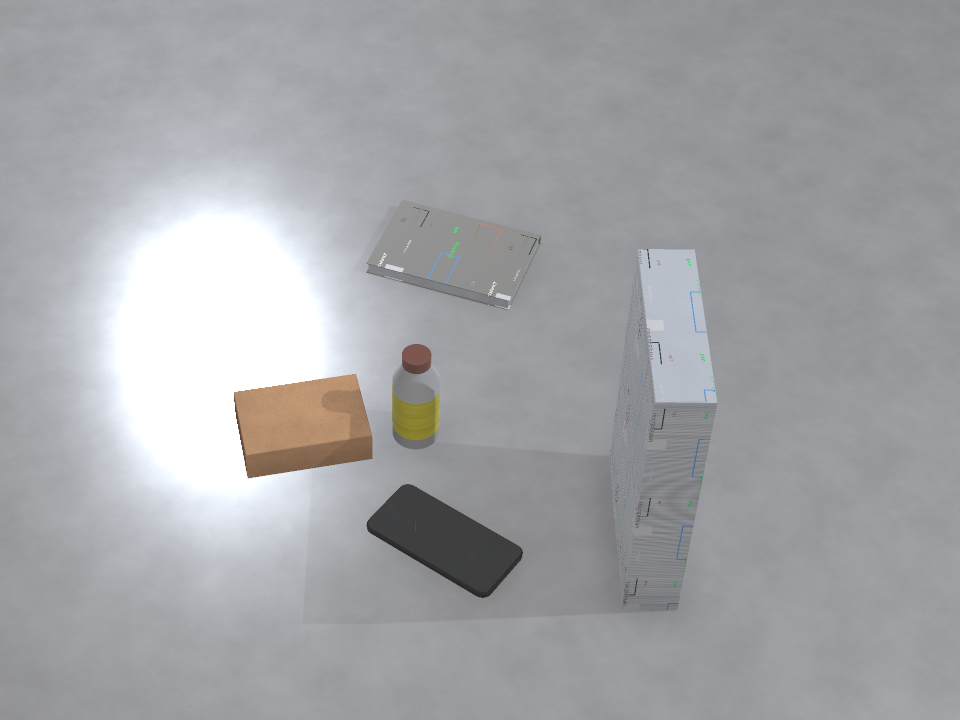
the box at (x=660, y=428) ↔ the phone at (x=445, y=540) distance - 1.1 feet
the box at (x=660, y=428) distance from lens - 5.1 feet
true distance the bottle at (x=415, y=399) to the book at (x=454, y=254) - 1.0 feet
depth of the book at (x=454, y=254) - 6.8 feet
